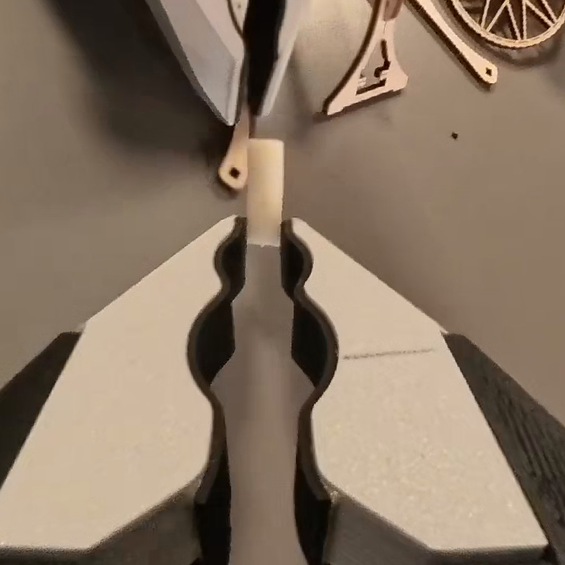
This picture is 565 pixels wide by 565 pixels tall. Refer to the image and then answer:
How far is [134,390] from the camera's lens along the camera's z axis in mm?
85

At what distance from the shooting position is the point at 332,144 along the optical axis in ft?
0.653

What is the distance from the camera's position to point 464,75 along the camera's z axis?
236 mm

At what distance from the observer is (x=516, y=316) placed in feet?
0.732

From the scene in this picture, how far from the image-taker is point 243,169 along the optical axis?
0.585ft

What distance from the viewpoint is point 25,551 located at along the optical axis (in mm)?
64
